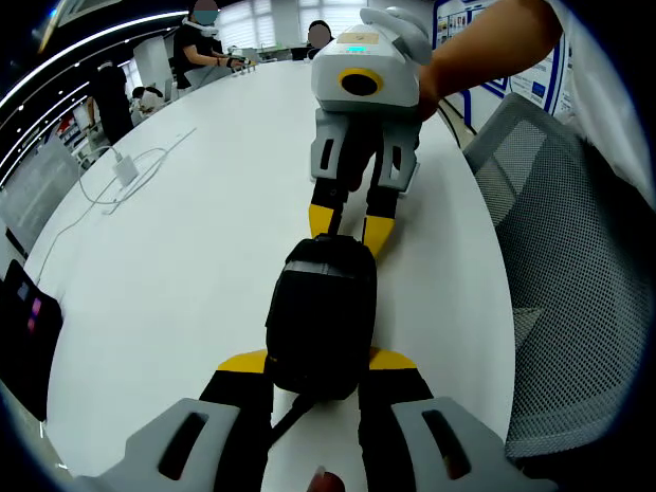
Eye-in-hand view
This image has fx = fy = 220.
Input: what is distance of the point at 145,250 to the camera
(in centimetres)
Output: 20.3 centimetres
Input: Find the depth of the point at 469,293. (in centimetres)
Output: 16.7 centimetres
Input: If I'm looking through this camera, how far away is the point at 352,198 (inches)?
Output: 9.4 inches
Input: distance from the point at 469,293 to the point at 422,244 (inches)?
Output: 2.6 inches
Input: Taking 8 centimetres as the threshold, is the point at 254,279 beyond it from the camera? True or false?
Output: True
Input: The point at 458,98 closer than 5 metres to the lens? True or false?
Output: True
